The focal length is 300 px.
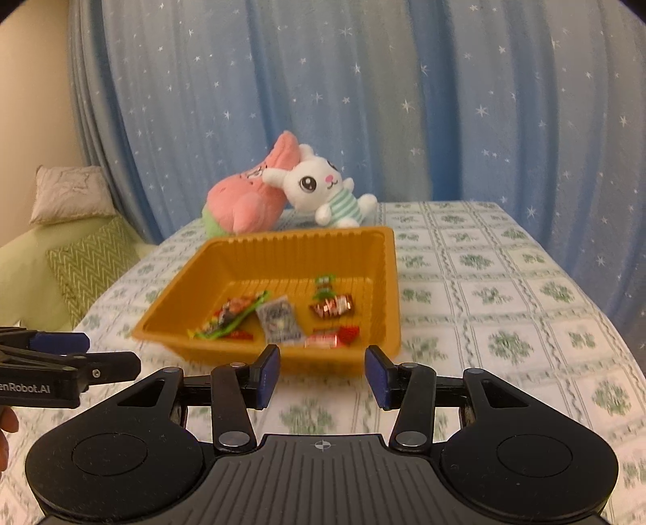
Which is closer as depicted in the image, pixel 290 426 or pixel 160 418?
pixel 160 418

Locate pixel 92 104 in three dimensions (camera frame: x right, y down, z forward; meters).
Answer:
(-1.094, -0.833, 0.942)

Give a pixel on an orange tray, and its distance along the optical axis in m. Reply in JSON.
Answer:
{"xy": [282, 251], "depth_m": 0.414}

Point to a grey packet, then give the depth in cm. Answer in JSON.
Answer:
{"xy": [280, 318], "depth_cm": 33.3}

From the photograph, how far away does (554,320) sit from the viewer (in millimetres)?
282

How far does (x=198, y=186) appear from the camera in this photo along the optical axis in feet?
3.36

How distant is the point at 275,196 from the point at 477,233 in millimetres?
368

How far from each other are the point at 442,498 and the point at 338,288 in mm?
362

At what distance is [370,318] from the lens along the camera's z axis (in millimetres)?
343

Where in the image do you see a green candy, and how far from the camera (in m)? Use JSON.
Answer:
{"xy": [325, 282], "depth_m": 0.387}

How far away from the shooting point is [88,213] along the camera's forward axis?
1.03m

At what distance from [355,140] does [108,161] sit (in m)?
1.20

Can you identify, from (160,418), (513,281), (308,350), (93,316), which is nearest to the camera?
(160,418)

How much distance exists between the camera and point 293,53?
0.63 metres

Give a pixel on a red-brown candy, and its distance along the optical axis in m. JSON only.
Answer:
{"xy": [333, 307], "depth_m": 0.348}

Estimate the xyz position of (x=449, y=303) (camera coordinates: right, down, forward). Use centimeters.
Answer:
(15.5, 2.9, 34.2)

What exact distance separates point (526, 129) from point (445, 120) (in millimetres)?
208

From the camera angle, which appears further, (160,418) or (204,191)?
(204,191)

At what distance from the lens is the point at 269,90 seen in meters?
0.78

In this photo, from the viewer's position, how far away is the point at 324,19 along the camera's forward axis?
0.56m

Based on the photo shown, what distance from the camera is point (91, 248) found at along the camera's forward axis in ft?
3.21
